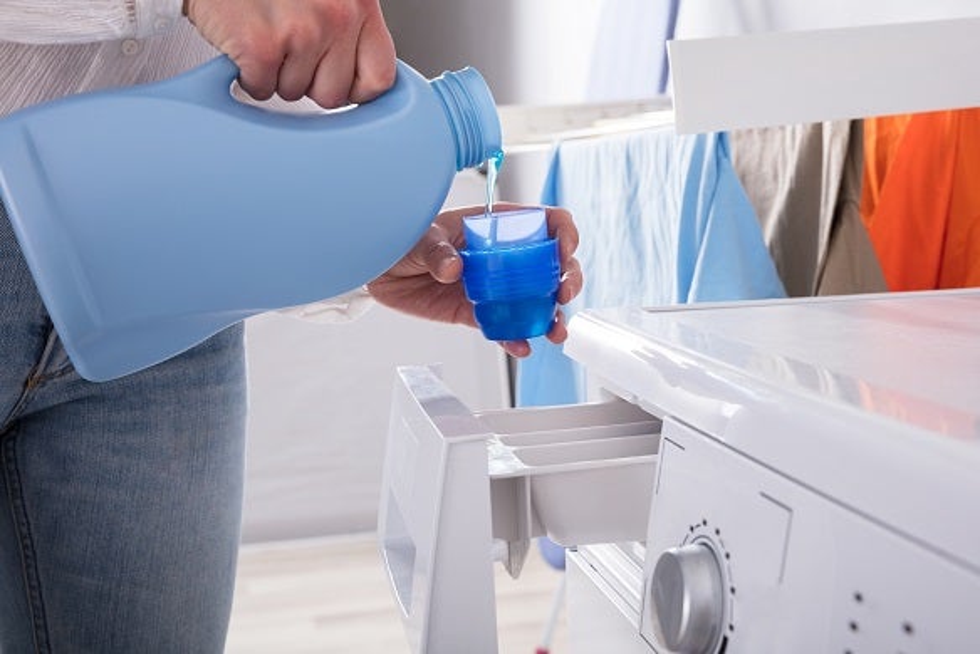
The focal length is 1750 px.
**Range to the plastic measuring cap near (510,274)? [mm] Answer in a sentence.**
The z-distance from the camera to the plastic measuring cap near (510,274) is 1060 millimeters.

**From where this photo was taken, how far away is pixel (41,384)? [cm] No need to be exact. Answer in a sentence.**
Seen from the camera, pixel (41,384) lies at a depth of 113 centimeters.

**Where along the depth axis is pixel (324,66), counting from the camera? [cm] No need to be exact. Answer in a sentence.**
Looking through the camera, pixel (324,66) is about 94 centimeters away.

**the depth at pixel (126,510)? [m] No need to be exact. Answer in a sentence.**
Pixel (126,510) has a depth from the camera of 1.20 meters.

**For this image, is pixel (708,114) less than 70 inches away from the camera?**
Yes.

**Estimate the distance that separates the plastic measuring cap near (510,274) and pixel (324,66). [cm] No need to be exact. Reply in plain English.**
Straight-line distance, the plastic measuring cap near (510,274) to pixel (324,66): 19 centimeters.

